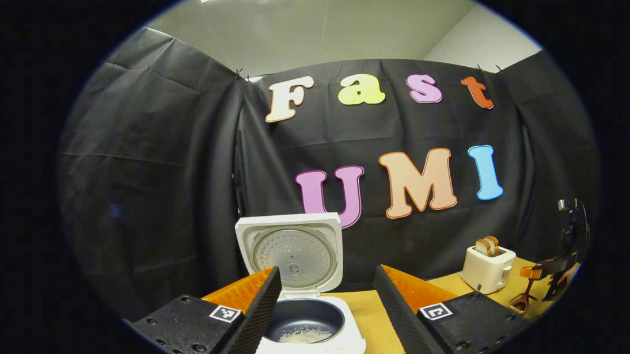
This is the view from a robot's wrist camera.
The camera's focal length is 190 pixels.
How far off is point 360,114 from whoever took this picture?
775 millimeters

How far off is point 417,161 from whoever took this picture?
674 millimeters

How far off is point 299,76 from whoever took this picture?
931 millimeters

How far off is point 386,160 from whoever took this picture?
698 millimeters

